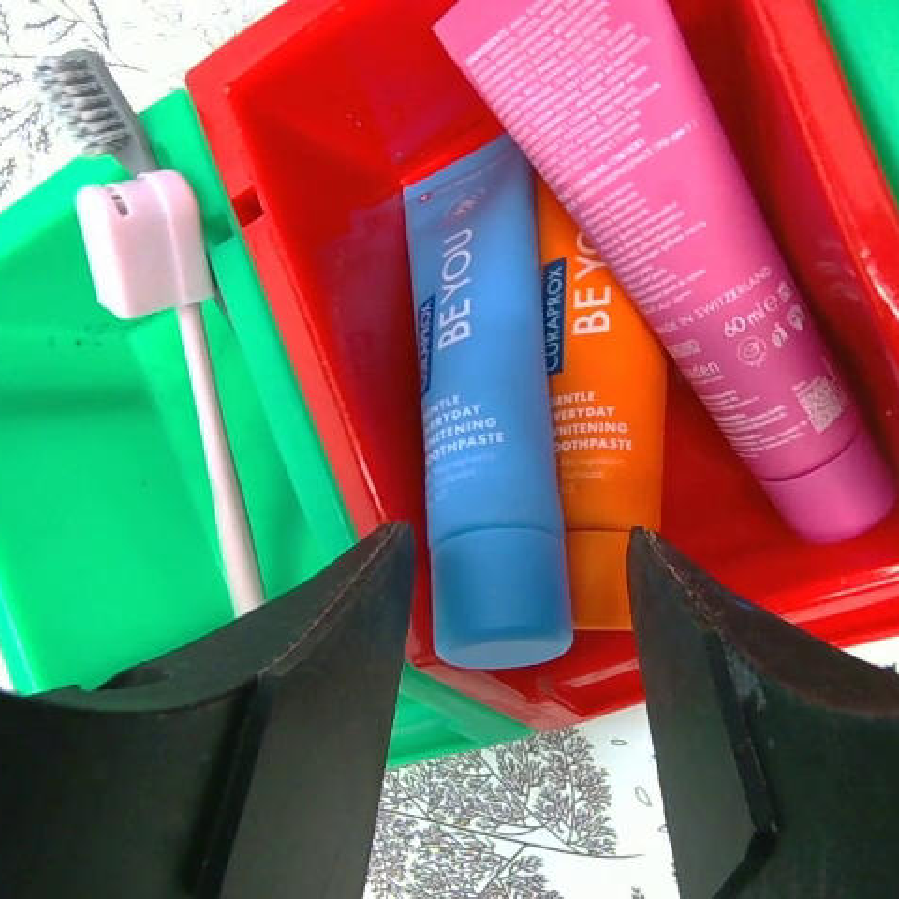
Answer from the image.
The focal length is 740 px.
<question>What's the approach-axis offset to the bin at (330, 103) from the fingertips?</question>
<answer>Approximately 9.4 cm</answer>
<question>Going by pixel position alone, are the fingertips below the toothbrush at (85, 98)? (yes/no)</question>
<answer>Yes</answer>
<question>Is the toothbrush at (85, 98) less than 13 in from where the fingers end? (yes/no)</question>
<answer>Yes</answer>
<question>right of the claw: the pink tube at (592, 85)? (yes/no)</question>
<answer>Yes</answer>
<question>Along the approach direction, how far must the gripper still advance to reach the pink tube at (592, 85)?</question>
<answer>Approximately 7.2 cm</answer>
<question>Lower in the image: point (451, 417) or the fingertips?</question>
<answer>The fingertips</answer>
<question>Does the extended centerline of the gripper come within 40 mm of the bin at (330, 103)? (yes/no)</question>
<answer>No</answer>
